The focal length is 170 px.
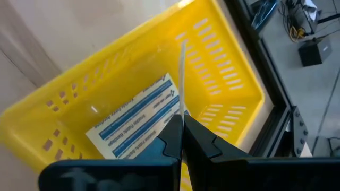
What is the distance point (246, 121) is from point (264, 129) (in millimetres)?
131

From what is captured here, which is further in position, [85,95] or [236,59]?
[236,59]

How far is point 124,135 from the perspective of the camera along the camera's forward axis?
0.14m

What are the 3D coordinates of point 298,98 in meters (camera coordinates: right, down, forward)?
(1.674, 0.047, 2.225)

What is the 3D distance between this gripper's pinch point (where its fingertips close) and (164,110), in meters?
0.06

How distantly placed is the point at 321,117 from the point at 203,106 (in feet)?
10.96

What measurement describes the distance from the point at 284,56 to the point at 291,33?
0.44m

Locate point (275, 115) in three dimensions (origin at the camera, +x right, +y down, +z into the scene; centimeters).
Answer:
(16.3, 3.3, 26.3)

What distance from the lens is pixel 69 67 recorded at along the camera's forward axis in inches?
4.98

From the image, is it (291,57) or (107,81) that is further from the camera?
(291,57)

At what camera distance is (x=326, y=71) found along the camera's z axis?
2.85 m

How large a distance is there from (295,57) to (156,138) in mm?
2841

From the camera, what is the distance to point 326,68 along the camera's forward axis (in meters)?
2.85

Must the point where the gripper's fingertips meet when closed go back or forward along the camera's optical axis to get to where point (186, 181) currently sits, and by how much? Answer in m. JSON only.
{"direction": "forward", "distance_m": 0.029}

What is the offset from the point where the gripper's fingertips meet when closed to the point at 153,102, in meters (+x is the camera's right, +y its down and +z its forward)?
(-0.025, -0.011, 0.047)

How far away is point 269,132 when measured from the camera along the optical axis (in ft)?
0.81

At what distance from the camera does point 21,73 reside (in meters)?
0.11

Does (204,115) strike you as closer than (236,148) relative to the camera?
No

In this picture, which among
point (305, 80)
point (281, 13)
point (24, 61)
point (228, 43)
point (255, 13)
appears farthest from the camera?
point (305, 80)

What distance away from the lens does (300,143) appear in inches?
10.69

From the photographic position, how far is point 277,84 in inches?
10.15

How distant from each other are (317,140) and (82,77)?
129.75 inches

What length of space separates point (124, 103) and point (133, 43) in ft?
0.20

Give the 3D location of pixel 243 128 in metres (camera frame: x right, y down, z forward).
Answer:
(0.062, 0.028, 0.145)

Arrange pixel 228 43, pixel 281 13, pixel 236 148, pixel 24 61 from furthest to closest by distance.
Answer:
1. pixel 281 13
2. pixel 228 43
3. pixel 24 61
4. pixel 236 148

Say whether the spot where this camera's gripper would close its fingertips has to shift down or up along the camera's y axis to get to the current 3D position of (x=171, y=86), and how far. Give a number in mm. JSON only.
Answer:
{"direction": "up", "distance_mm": 26}

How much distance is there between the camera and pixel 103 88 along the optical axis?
0.14 meters
